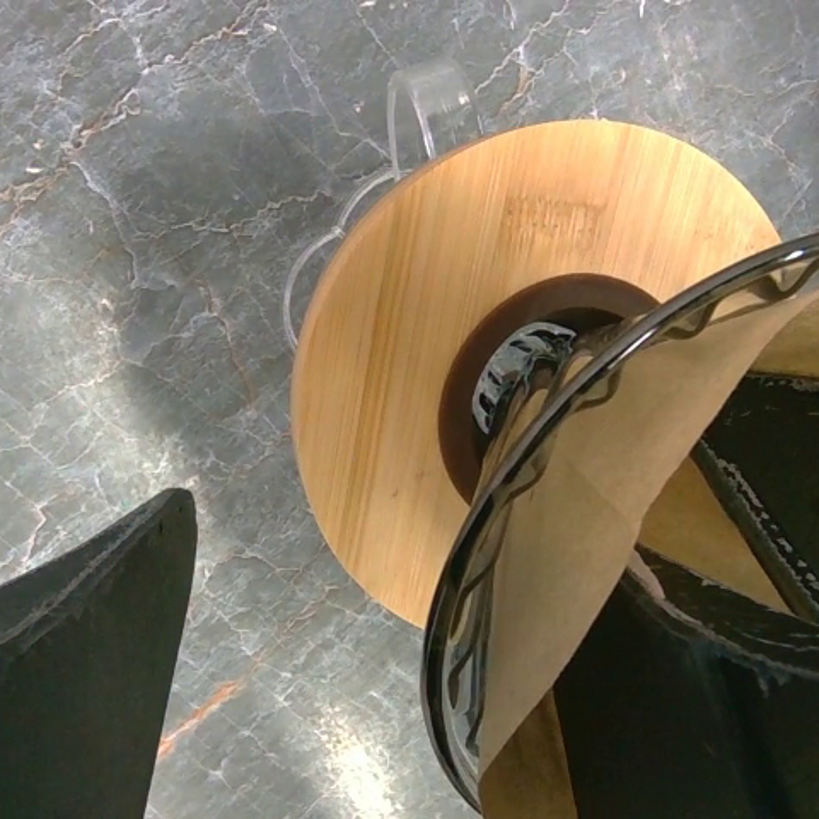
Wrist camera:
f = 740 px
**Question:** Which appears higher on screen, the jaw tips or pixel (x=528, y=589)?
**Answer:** The jaw tips.

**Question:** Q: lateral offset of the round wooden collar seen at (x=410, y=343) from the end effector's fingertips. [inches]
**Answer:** Right 0.4 inches.

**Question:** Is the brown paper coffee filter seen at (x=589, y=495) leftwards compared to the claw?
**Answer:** No.

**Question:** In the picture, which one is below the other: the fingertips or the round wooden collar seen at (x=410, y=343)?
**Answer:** The fingertips.

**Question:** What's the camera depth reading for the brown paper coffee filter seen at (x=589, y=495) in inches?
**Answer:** About 3.5 inches.

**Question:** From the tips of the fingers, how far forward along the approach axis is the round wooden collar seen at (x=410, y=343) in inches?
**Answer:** About 1.0 inches.

